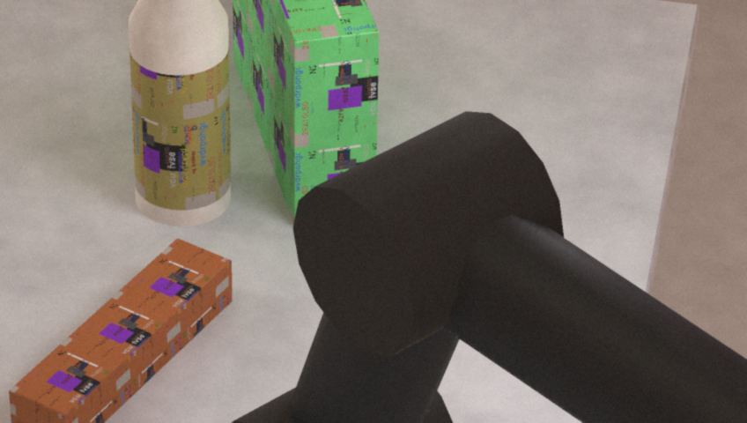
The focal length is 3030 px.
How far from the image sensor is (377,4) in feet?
7.940

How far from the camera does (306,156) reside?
2.152 m

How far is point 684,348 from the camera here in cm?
156.6

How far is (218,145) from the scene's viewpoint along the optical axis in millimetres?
2160

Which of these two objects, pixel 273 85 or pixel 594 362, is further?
pixel 273 85

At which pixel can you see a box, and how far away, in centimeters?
(309, 85), 211.5 centimeters

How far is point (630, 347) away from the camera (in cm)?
156.4

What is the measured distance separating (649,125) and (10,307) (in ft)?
1.691

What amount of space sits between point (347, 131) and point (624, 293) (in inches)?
23.29

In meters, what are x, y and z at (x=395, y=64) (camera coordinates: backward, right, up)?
(-2.354, 0.017, 0.114)

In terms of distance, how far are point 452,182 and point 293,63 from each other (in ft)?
1.728

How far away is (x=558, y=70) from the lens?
7.715 ft

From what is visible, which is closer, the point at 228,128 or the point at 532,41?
the point at 228,128

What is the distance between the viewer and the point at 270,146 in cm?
224.1

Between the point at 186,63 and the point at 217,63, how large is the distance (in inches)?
1.01

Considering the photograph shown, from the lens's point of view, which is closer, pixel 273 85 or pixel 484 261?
pixel 484 261

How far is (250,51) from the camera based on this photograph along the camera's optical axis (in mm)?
2272

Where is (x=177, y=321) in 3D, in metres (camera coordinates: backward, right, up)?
(-2.059, -0.133, -0.075)
